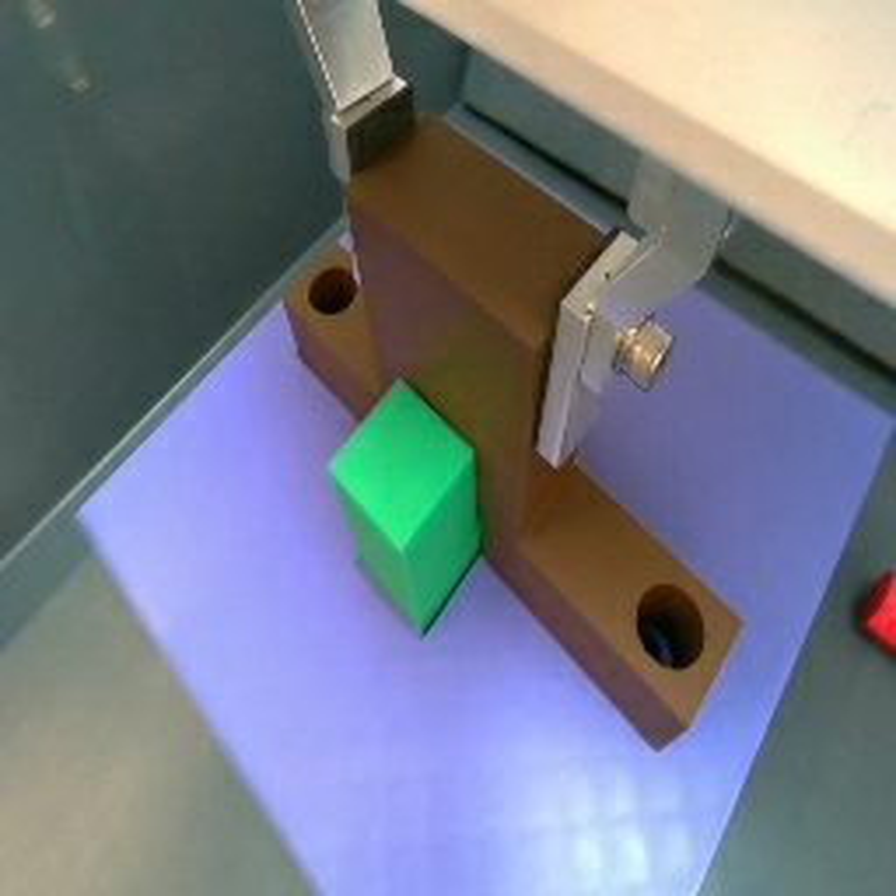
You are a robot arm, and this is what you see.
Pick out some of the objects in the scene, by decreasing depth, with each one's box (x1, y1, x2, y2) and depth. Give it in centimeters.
red block: [858, 570, 896, 651]; 22.1 cm
green block: [329, 382, 480, 634]; 15.2 cm

